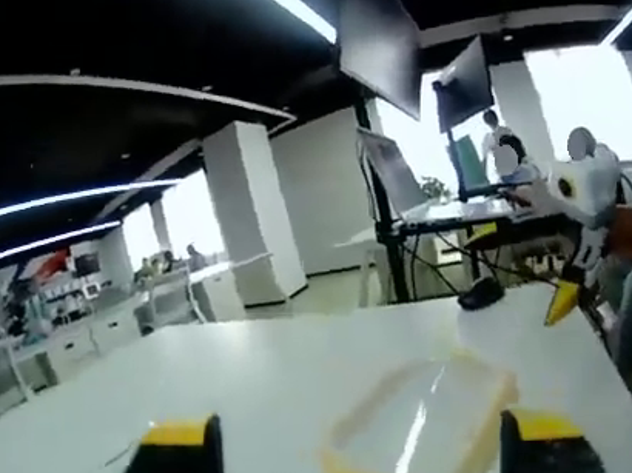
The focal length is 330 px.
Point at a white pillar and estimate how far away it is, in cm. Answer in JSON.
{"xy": [244, 182], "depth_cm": 418.7}
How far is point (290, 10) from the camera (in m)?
1.848
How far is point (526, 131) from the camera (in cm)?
394.9
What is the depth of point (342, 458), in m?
0.267
